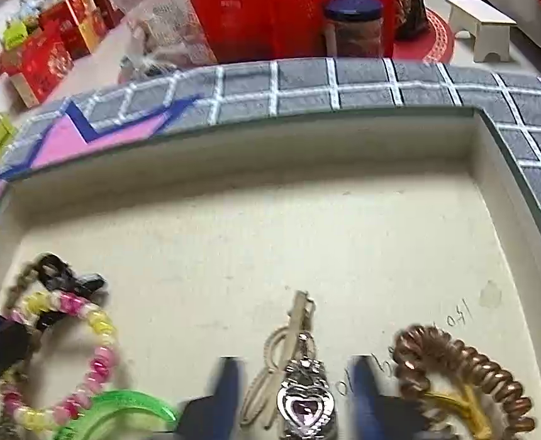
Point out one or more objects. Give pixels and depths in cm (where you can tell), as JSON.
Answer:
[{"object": "tray", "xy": [388, 230], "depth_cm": 17.3}, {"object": "heart pendant", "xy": [307, 408], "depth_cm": 11.6}, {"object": "brown coil tie", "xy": [467, 377]}, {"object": "green bangle", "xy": [114, 408]}]

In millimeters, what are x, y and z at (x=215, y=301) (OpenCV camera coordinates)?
(-24, 35, 164)

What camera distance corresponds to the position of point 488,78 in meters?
0.246

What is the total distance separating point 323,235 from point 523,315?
97 millimetres

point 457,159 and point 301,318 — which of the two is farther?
point 457,159

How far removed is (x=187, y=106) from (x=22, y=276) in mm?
168

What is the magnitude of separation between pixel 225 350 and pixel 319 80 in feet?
0.668

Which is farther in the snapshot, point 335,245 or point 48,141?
point 48,141

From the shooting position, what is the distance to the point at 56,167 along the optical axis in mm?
209

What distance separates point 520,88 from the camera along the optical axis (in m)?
0.237

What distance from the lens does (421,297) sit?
0.487ft

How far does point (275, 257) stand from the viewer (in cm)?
17.4

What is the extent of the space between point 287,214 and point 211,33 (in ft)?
1.735

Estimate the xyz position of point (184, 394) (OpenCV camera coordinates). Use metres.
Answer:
(-0.035, 0.067, 0.139)

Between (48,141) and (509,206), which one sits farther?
(48,141)

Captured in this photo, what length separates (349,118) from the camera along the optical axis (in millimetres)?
185

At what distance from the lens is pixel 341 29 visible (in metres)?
0.527

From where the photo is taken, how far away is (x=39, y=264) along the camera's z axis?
0.191 metres
